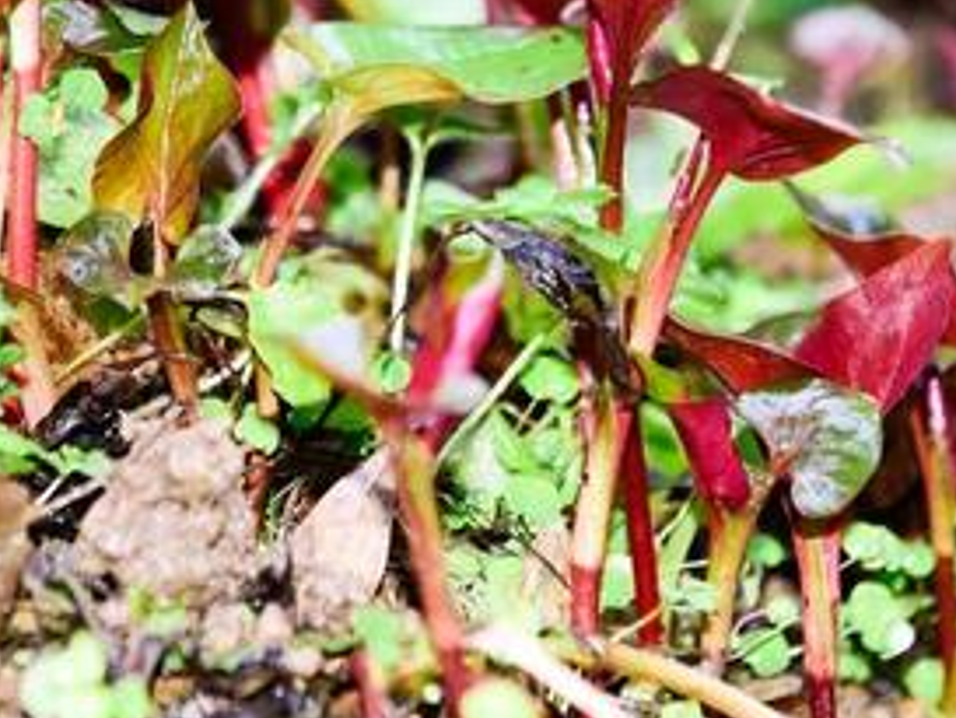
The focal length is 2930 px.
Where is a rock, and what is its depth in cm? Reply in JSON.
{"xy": [176, 520], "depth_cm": 36.8}
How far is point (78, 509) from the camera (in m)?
0.380
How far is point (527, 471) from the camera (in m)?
0.393
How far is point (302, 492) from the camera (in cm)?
38.5
